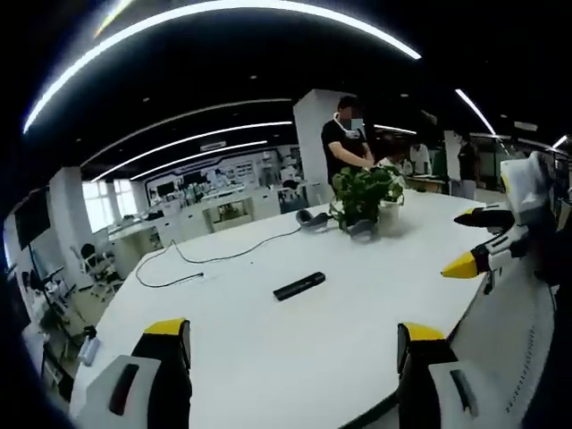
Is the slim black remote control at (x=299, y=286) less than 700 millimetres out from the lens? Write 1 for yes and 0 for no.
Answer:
1
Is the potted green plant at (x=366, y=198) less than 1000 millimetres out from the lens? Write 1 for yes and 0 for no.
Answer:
1
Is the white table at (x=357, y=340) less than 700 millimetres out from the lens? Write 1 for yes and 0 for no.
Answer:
1
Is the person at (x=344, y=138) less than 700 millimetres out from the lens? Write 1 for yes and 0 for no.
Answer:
0
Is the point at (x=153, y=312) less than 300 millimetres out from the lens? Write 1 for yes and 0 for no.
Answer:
0
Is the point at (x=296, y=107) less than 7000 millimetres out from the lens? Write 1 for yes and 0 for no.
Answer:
1
